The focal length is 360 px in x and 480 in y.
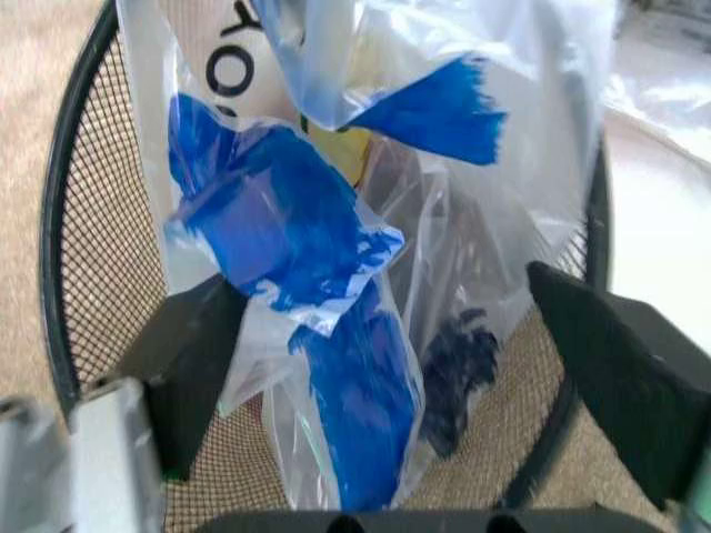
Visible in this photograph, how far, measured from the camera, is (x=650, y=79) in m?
0.32

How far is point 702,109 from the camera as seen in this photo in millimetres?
303

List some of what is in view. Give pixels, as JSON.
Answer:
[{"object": "trash bin", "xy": [96, 244]}, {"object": "garbage bag", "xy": [300, 233]}]

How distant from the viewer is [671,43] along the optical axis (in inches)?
11.64

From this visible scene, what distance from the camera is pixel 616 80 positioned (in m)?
0.33

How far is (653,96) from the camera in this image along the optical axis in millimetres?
319

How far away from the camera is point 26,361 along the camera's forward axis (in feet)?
1.55

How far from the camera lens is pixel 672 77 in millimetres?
305

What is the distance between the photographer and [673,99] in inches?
12.28
